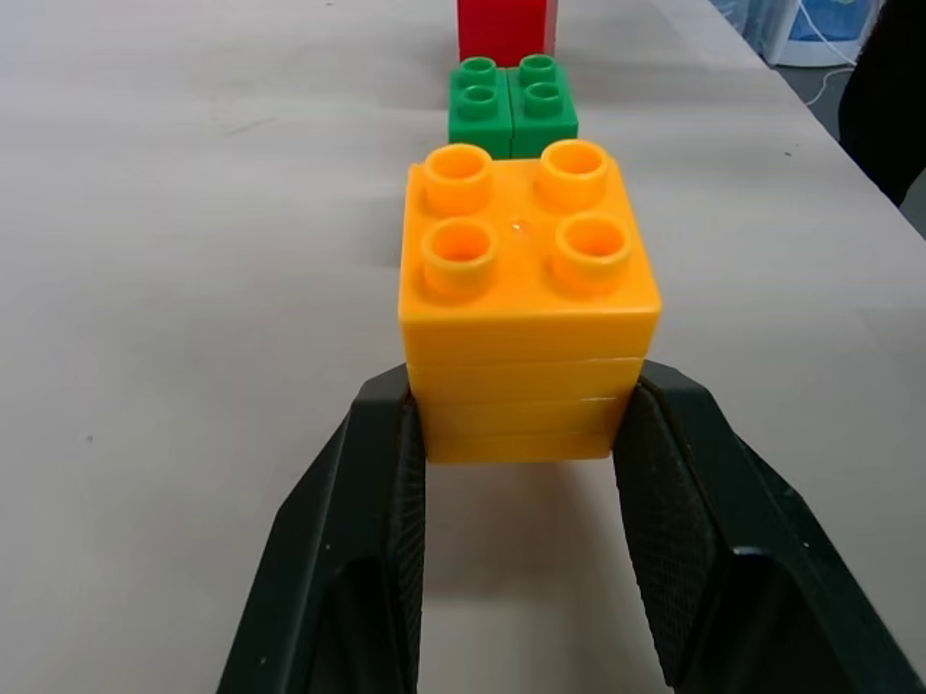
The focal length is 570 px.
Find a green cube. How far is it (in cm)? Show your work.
Pixel: (544, 116)
Edges: (513, 106), (573, 103)
Span in the image = √((573 − 513)² + (106 − 103)²) = 60 px
Actual span ≈ 1.6 cm
Distance from the camera = focal length × actual span ÷ span in the image = 570 × 1.6 ÷ 60 = 15.2 cm
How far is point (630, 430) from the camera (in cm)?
8.6
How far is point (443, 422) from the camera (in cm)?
8.9
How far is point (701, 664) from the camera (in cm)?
6.5
